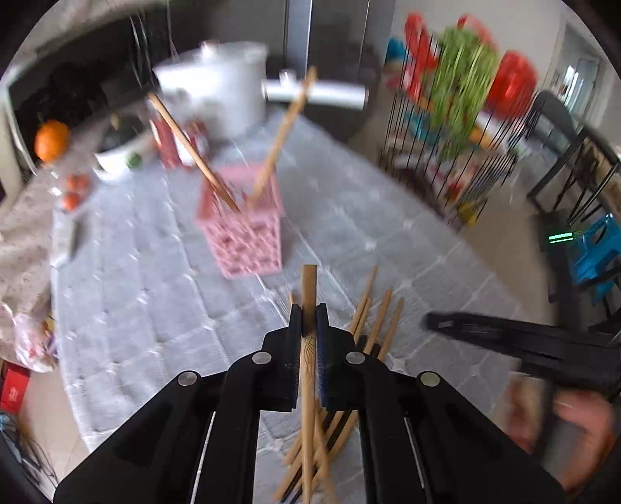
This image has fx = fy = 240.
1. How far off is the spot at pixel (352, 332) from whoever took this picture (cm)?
23.4 centimeters
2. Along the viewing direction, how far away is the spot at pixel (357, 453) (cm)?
16.0 centimeters
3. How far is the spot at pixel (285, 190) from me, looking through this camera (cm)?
35.3 centimeters
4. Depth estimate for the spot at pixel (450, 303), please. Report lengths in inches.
10.0 inches
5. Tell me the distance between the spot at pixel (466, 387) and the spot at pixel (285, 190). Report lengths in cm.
36.1 centimeters
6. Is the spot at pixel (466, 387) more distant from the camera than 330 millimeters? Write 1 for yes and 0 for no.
0
